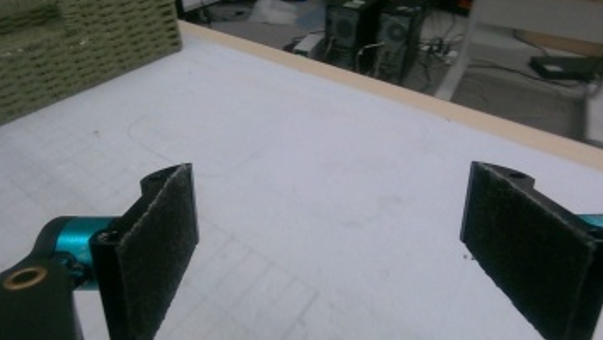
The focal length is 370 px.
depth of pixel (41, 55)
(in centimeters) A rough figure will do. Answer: I'd estimate 40 centimeters.
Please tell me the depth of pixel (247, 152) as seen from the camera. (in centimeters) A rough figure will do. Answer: The camera is 37 centimeters from pixel (247, 152).
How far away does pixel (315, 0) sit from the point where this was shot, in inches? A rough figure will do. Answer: 114 inches from the camera.
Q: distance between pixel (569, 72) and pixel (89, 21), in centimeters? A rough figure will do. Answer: 217 centimeters
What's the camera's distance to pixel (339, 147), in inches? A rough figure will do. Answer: Depth: 15 inches.
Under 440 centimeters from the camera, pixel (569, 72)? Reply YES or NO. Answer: YES.
